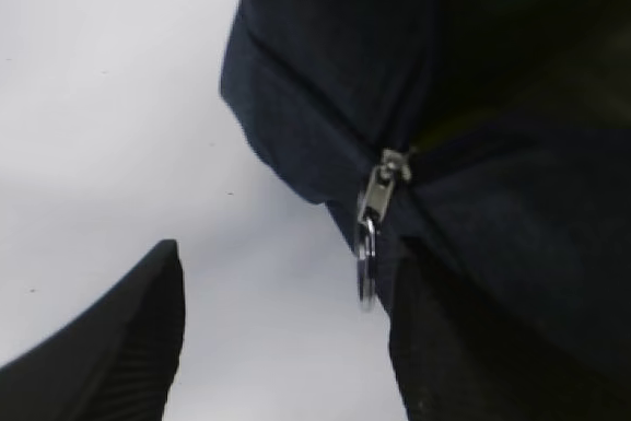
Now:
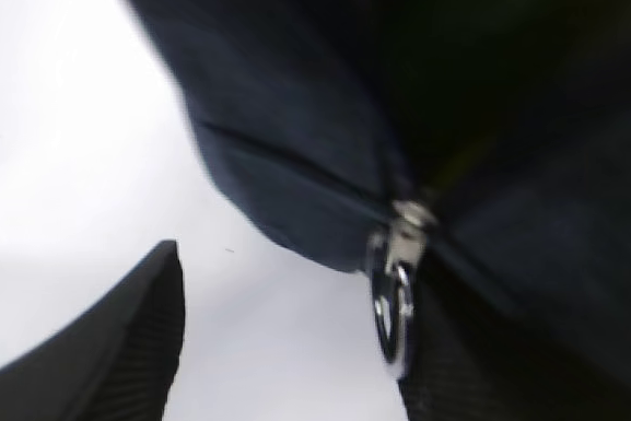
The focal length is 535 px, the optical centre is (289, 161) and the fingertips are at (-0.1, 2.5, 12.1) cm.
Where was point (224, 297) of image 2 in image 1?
[220, 238]
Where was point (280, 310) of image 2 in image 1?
[274, 254]
